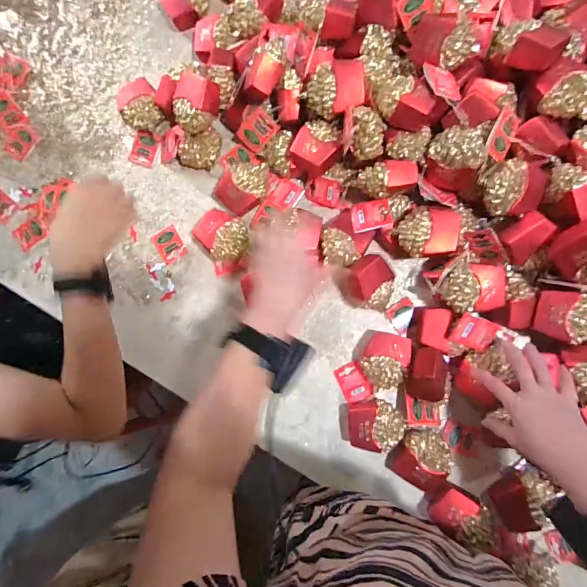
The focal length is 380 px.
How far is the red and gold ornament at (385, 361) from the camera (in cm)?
58.5
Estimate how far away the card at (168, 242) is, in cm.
64.3
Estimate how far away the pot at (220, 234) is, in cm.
61.2
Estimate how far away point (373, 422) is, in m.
0.559
